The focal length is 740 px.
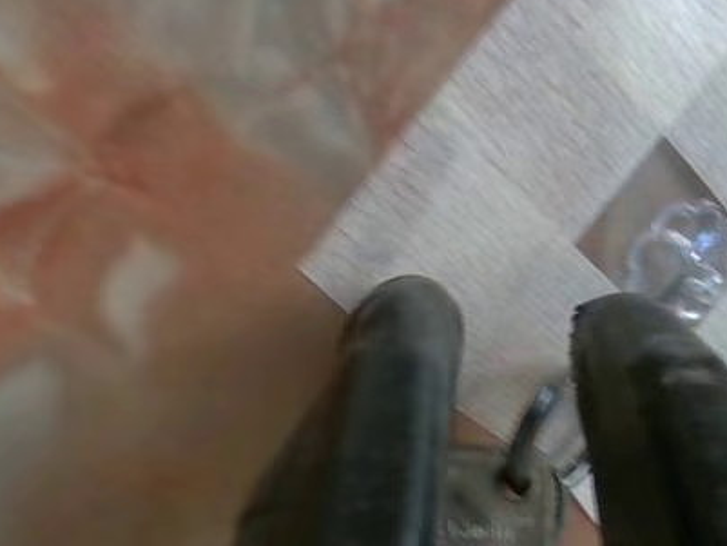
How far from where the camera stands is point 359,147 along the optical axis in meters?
0.106

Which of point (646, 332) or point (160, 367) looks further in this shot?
point (160, 367)

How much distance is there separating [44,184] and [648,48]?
0.090 meters

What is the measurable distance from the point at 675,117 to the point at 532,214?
0.100 feet

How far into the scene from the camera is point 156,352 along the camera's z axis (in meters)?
0.106

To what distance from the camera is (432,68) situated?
105 millimetres

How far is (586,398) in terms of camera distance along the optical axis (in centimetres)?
9.3

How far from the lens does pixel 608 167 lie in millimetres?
118

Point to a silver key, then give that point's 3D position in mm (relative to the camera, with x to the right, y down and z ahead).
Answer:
(495, 543), at (19, 40, 105)

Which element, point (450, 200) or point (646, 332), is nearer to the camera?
point (646, 332)

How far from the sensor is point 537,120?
0.112 metres

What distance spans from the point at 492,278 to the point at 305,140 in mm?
38

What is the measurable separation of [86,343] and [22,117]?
0.100ft

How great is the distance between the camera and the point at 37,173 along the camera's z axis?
0.095 meters

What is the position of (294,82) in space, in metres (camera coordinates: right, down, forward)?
(-0.009, -0.026, 0.101)

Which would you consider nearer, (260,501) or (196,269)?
(260,501)

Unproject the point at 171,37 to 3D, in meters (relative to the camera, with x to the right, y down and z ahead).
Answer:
(-0.024, -0.030, 0.095)

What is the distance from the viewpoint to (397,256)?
0.366 feet

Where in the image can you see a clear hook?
(686, 240)
